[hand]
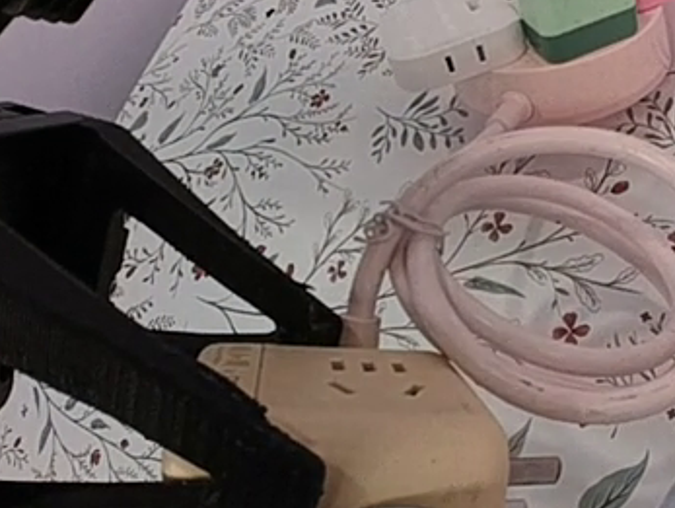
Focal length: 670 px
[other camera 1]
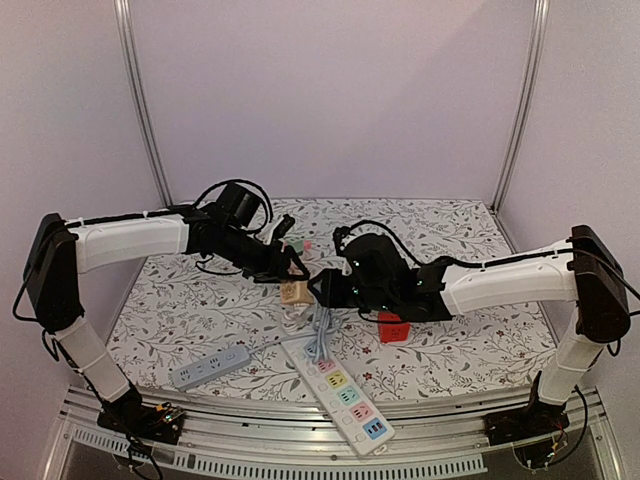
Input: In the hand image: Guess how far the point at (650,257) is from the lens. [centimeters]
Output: 16 centimeters.
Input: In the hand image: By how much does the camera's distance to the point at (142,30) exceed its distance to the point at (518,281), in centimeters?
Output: 37 centimeters.
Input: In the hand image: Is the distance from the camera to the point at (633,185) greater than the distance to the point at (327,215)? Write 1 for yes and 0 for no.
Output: 0
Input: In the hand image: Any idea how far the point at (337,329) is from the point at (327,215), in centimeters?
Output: 21 centimeters.
